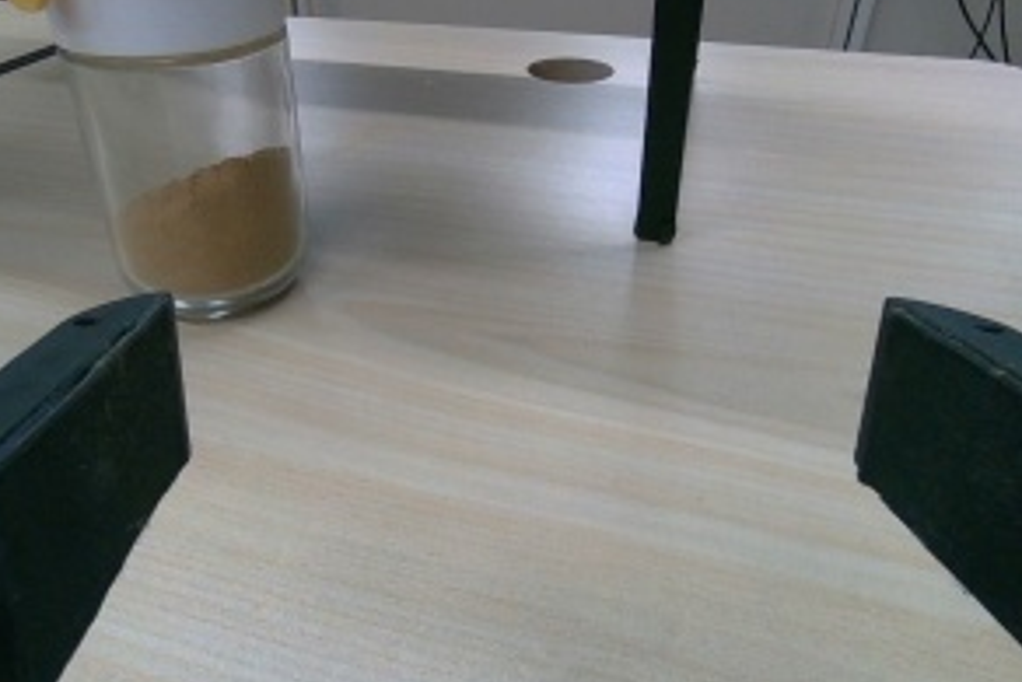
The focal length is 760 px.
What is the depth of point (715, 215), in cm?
32.9
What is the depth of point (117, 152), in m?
0.235
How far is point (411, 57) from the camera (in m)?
0.525
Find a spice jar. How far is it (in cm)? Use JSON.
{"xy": [187, 117], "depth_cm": 22.7}
